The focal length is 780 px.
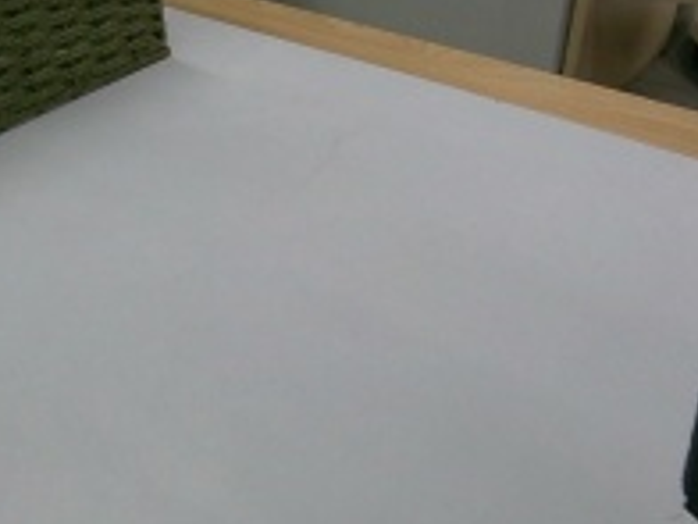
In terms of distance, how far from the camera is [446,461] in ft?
0.878

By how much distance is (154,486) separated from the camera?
255 millimetres

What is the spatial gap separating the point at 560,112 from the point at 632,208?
135mm

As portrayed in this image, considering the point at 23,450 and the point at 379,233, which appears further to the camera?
the point at 379,233

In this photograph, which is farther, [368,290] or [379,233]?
[379,233]

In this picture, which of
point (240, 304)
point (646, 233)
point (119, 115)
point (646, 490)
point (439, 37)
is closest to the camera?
point (646, 490)

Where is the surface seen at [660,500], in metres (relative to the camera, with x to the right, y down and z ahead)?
(0.099, 0.077, 0.257)

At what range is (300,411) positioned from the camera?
0.284 meters

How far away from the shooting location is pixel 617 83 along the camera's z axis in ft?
5.878

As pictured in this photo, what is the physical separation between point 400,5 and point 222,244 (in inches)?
55.17

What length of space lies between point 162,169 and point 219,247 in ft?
0.273

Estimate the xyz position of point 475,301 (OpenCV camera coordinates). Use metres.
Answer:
(0.052, 0.017, 0.335)

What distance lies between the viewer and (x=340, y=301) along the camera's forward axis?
1.095 ft

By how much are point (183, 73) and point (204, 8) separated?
0.485 feet

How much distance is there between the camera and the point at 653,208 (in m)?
0.389

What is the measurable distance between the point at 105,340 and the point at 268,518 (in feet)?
0.369

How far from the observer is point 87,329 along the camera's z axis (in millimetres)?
317

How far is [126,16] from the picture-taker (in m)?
0.496

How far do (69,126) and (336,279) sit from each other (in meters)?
0.219

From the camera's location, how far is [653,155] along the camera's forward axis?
42.8 centimetres

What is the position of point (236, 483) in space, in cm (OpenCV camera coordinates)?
(-3.9, 7.5, 25.7)

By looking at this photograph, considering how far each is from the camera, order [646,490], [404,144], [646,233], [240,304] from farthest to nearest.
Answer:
1. [404,144]
2. [646,233]
3. [240,304]
4. [646,490]

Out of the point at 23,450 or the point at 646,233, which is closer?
the point at 23,450
